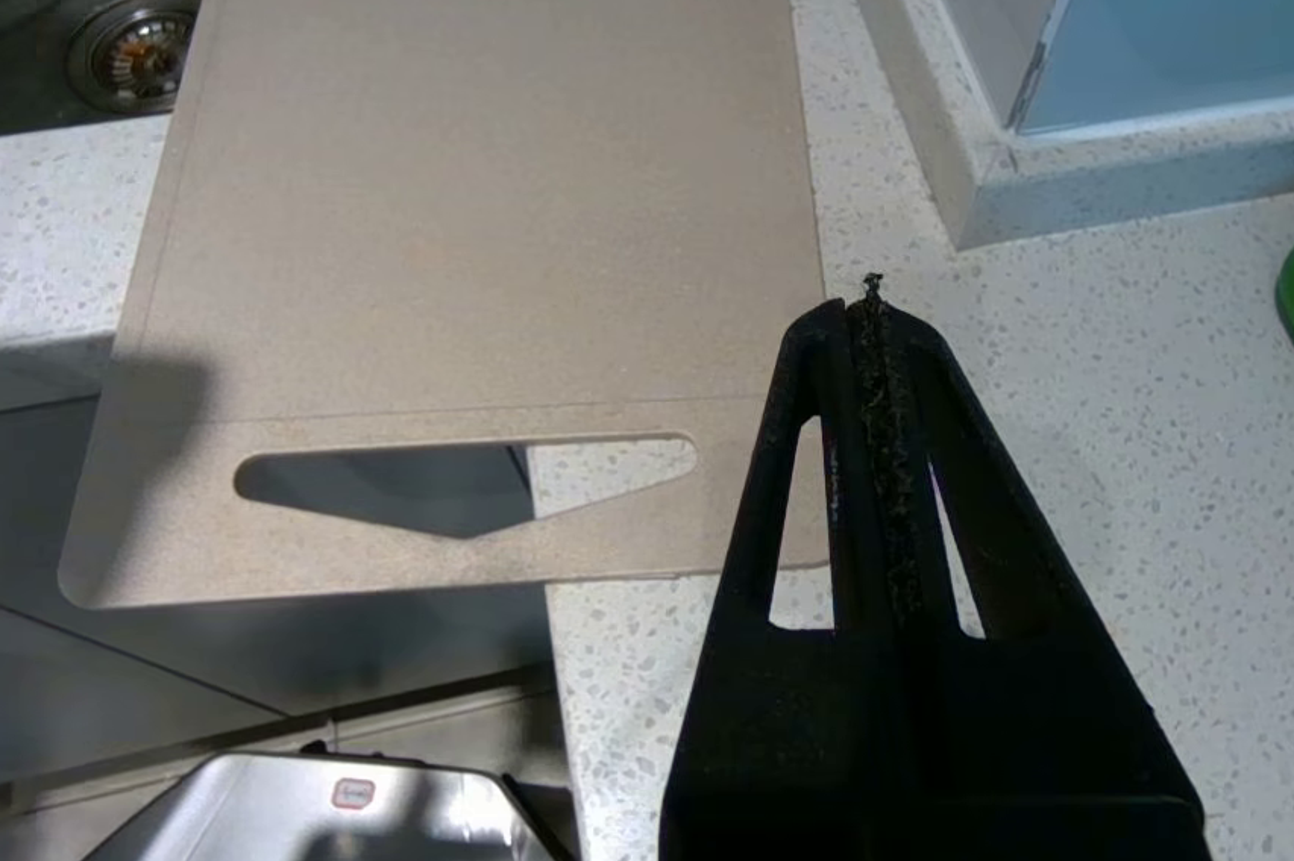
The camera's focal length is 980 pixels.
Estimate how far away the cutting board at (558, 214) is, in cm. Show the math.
Real size ≈ 25.6 cm
Edge pixels: (147, 216), (813, 213)
Size in pixels = sqrt((813 - 147)^2 + (216 - 213)^2) = 666 px
Depth = focal length * real size / size in pixels = 980 * 25.6 / 666 = 37.7 cm
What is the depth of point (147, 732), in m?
0.871
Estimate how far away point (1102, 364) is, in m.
0.367
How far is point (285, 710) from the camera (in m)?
0.936
